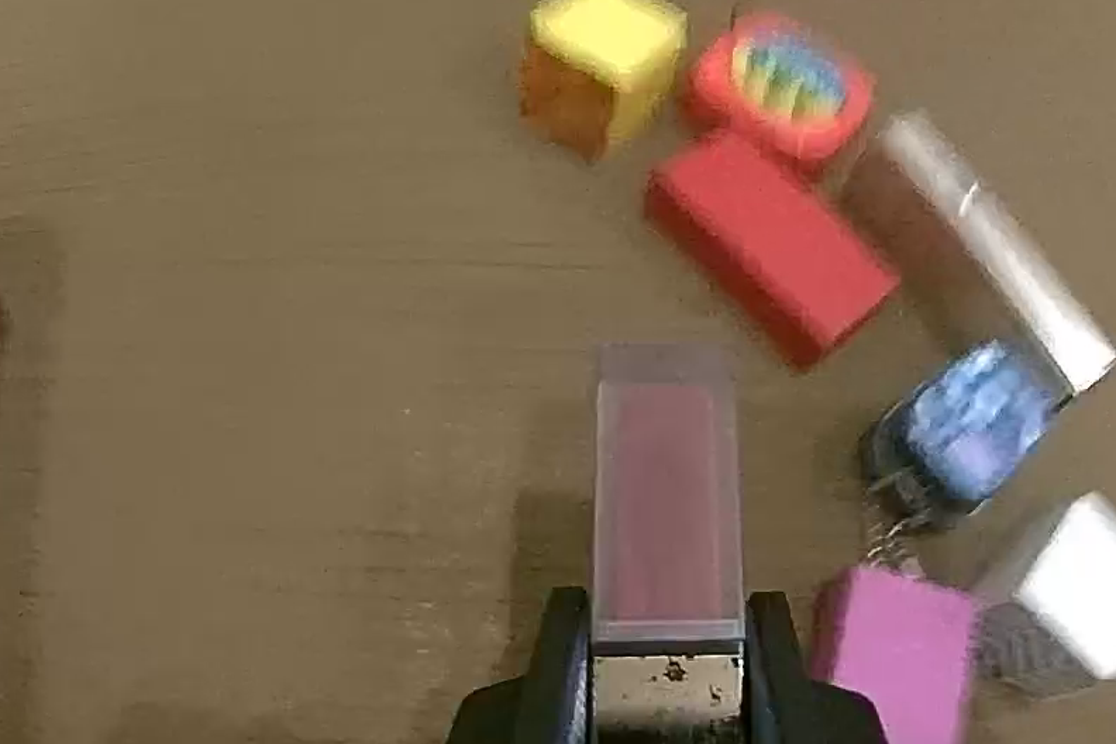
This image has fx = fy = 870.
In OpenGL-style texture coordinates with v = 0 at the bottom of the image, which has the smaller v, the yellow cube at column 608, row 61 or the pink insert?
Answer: the pink insert
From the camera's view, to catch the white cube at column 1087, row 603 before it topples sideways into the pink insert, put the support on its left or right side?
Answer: left
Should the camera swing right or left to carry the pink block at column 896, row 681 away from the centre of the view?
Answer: left
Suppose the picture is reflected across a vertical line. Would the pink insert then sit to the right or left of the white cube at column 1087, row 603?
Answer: right
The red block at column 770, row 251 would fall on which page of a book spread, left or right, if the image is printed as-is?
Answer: right
